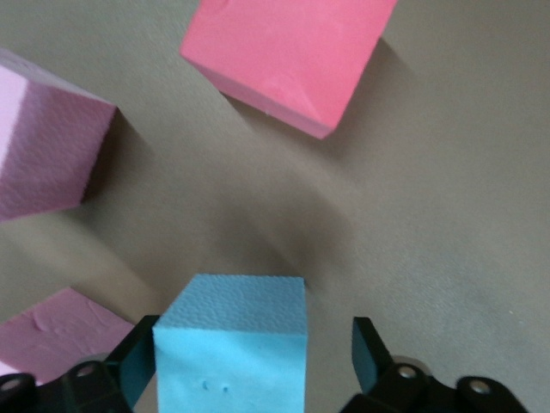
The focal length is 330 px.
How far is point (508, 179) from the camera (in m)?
0.17
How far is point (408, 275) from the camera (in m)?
0.18
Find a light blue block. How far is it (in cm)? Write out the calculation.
Position in the image: (232, 335)
Opposite edges: (155, 343), (306, 343)
Size in the image = 306 - 155 = 151 px
Physical size ≈ 5.9 cm
Distance = focal length × physical size / size in the image = 330 × 5.9 / 151 = 12.9 cm
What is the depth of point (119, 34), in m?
0.17
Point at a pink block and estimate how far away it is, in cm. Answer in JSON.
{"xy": [54, 124], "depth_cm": 13.7}
